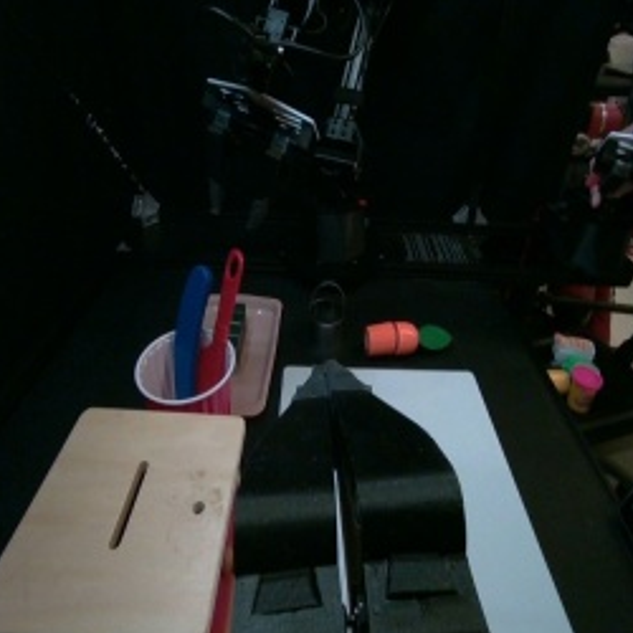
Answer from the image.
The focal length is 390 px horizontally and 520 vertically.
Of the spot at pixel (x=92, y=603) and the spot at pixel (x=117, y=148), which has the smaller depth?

the spot at pixel (x=92, y=603)

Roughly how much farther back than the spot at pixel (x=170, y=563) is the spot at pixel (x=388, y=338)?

332 mm

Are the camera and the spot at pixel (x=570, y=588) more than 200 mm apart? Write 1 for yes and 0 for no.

1

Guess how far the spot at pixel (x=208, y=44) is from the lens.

838 mm

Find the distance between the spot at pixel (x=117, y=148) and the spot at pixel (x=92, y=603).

810 mm

